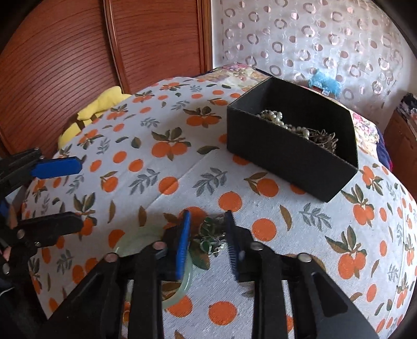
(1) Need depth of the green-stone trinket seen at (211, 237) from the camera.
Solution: approximately 11.7 cm
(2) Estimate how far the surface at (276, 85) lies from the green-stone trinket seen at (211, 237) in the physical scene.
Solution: approximately 21.5 cm
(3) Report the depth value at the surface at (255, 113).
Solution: approximately 19.2 cm
